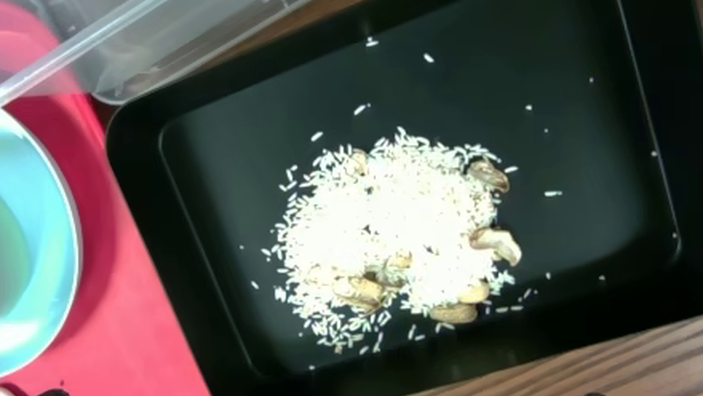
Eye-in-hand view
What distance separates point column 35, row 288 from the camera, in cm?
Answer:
Somewhere near 30.6 centimetres.
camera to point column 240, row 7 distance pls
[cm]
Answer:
Close to 26.5 centimetres.
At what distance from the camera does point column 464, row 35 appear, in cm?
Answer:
It's 26.7 centimetres away.
